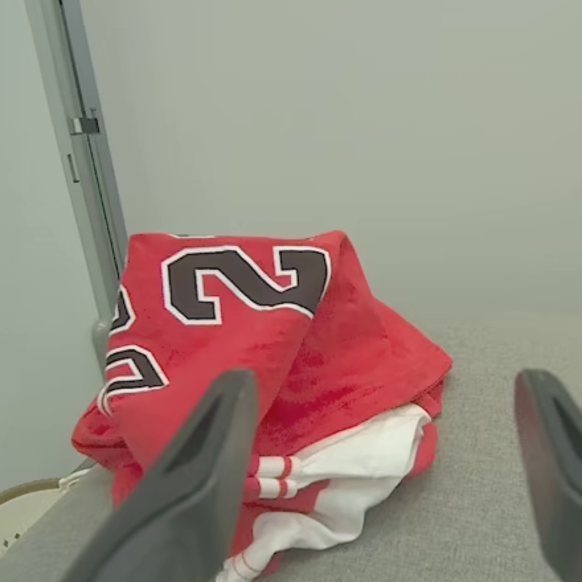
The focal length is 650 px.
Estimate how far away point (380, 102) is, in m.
0.775
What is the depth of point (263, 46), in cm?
78.1
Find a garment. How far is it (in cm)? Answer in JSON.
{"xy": [266, 306], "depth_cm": 29.9}
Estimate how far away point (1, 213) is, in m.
0.687
